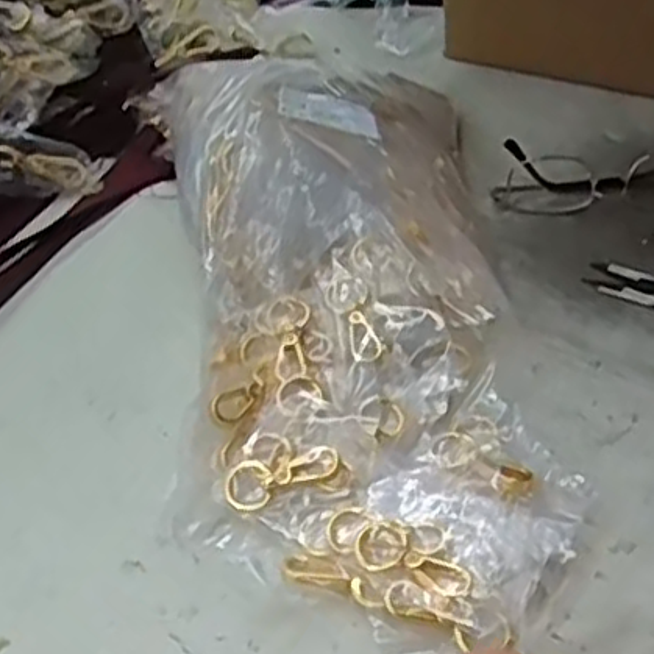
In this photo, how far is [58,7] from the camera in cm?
64.3

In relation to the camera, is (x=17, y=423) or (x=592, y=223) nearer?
(x=17, y=423)

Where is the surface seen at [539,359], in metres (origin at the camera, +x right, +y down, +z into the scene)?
(0.105, 0.016, 0.464)

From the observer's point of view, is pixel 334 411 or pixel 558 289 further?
pixel 558 289

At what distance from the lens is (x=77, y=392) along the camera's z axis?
47.6 centimetres

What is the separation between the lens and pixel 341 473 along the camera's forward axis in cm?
41.1

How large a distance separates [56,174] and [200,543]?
0.905 feet

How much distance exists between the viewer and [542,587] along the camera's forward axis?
0.360 m

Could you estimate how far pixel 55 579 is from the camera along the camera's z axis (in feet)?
1.317

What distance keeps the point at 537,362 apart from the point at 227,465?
0.159 m

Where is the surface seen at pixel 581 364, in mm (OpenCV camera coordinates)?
(125, 18, 463)

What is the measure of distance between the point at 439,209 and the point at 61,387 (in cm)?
20.6

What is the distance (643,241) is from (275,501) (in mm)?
267

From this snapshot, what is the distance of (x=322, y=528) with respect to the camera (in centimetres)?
39.9

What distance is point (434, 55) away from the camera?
696 mm

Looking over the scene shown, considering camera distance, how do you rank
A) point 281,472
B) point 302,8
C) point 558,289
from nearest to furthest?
point 281,472 < point 558,289 < point 302,8

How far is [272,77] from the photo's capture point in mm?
525

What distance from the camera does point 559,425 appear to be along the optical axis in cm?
43.5

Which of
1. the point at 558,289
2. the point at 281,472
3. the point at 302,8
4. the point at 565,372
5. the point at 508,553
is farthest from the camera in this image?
the point at 302,8

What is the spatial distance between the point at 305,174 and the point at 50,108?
0.250 metres

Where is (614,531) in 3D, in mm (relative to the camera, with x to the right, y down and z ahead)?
(121, 86, 390)

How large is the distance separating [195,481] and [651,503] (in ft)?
0.655
